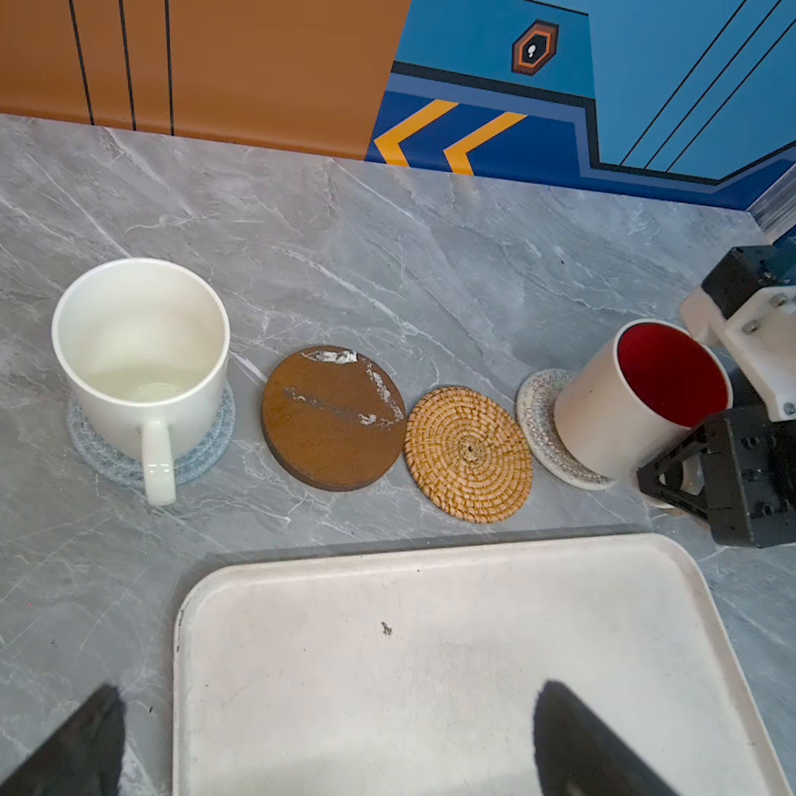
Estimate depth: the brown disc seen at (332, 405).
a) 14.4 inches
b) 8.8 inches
a
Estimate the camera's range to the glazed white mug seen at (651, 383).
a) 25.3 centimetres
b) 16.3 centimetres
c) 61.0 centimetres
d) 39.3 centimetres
d
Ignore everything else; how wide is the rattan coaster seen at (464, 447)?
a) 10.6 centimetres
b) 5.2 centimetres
a
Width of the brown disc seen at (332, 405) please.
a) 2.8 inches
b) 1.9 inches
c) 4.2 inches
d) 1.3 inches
c
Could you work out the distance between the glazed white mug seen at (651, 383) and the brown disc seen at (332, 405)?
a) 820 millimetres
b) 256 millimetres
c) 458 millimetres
b
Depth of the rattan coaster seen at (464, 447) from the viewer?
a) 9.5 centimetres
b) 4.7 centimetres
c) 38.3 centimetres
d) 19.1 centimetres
c
